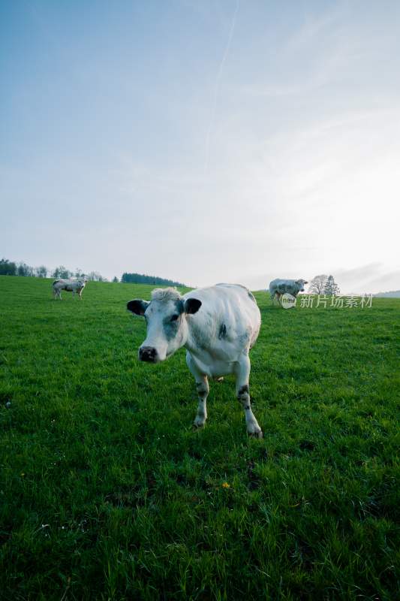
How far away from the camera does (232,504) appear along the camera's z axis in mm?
2828

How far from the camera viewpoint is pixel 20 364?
306 inches

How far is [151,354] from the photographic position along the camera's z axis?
3.10m

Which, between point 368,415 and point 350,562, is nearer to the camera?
point 350,562

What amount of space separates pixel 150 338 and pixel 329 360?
20.9ft

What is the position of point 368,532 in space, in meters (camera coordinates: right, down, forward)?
(1.50, 2.06, 2.38)

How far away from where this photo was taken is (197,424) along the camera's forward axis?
4496 millimetres

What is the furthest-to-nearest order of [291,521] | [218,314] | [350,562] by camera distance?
[218,314] > [291,521] > [350,562]

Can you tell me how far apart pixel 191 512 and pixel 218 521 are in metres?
0.30

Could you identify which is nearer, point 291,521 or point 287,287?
point 291,521

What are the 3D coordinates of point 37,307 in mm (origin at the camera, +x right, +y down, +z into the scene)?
(-12839, 562, 21109)

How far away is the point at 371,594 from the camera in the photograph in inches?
78.1

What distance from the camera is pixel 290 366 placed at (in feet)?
23.9

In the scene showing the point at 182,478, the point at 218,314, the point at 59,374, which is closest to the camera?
the point at 182,478

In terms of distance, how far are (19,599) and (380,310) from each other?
2109cm

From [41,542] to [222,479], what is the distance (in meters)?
1.86

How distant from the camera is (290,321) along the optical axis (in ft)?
49.3

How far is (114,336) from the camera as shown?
12.0 m

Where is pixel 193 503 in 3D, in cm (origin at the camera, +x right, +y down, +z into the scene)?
(-6, 219, 288)

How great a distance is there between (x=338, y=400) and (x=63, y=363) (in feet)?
24.1

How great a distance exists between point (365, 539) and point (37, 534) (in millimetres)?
2983

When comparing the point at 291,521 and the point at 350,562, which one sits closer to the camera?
the point at 350,562

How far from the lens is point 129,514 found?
2.75m
